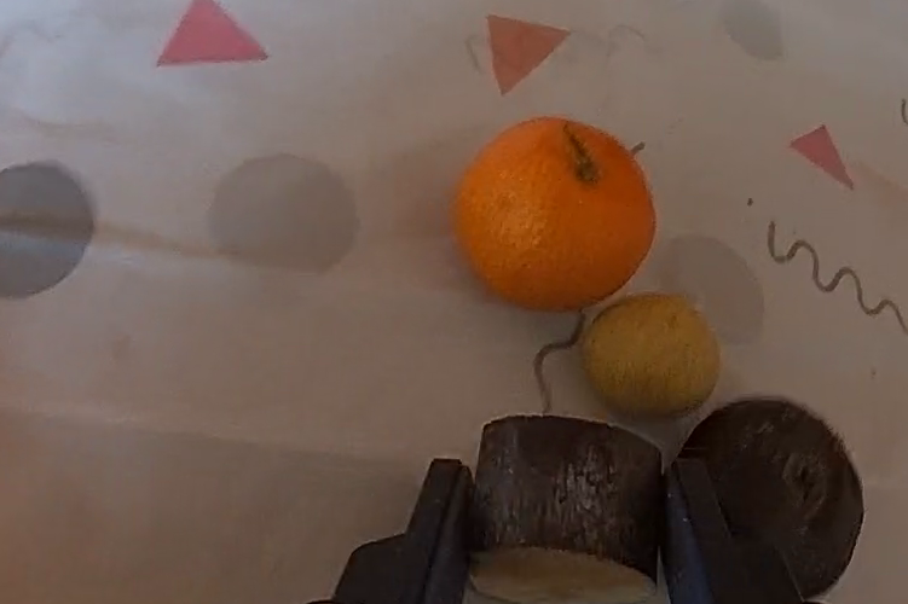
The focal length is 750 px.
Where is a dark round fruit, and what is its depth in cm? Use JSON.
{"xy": [793, 500], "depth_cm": 13.2}
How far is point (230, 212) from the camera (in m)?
0.137
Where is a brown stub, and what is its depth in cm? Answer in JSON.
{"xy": [561, 507], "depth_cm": 9.9}
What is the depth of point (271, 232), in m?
0.139
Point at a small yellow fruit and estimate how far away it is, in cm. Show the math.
Location: (647, 352)
Edge pixels: (592, 390), (710, 325)
Apparent size = sqrt((710 - 592)^2 + (390 - 325)^2) = 135 px
Real size ≈ 2.7 cm
Distance from the camera = focal length * real size / apparent size = 750 * 2.7 / 135 = 15.0 cm
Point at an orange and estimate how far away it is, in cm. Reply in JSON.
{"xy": [554, 213], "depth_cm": 13.4}
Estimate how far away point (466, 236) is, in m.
0.144
